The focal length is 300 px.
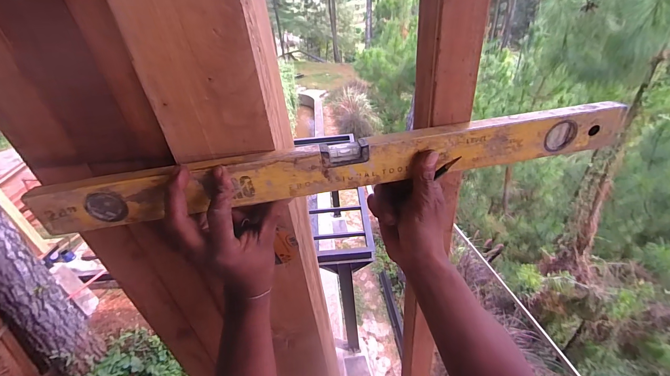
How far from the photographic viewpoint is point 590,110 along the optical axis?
0.32 m

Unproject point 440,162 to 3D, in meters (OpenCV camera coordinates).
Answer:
(0.114, -0.027, 0.323)

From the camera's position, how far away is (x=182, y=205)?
0.28 m

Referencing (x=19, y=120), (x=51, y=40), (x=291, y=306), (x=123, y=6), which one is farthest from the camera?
(x=291, y=306)

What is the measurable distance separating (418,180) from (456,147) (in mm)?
54

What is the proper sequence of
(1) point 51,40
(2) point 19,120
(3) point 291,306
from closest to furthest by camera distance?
1. (1) point 51,40
2. (2) point 19,120
3. (3) point 291,306

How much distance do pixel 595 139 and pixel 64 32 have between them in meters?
0.54

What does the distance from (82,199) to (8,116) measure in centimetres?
12.1

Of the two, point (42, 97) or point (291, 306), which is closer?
point (42, 97)

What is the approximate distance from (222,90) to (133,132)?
0.362 ft

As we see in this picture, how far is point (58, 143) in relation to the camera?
0.31 m

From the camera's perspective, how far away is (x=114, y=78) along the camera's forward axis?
27.7 centimetres

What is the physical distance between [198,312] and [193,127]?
13.23 inches

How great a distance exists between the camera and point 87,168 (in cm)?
32.9

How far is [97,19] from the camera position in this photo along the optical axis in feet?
0.82

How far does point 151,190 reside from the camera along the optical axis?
0.29 metres

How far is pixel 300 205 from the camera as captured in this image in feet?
1.42

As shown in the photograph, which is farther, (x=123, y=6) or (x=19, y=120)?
(x=19, y=120)

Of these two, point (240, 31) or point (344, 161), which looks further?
point (344, 161)

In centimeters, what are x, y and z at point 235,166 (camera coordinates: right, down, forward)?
(-9.7, -2.1, 29.1)

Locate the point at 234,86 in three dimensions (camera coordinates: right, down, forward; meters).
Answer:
(-0.091, -0.092, 0.273)

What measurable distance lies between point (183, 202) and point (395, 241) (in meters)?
0.23

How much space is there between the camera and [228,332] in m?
0.37
